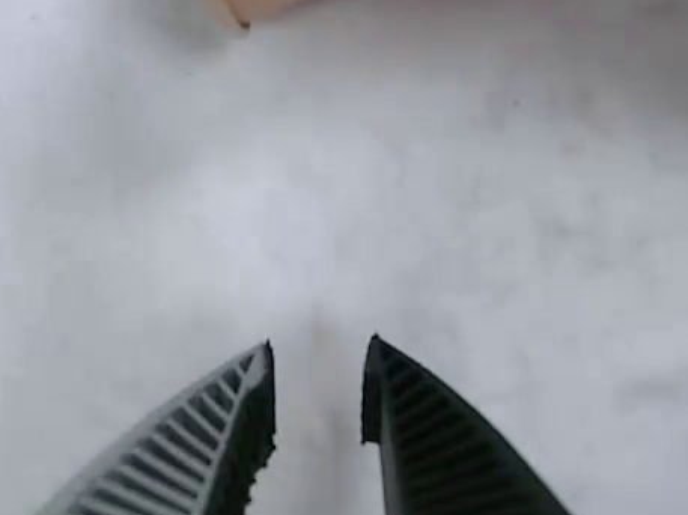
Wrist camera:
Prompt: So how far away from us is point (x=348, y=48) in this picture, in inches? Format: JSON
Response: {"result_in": 6.0}

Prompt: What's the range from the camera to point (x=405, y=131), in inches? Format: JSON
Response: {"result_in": 5.9}

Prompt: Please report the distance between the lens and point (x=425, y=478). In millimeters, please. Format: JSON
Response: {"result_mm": 102}

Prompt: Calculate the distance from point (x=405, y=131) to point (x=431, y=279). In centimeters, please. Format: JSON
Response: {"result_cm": 3.3}

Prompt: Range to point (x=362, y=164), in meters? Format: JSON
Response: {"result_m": 0.151}

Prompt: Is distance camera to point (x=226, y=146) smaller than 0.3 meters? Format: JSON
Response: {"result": true}

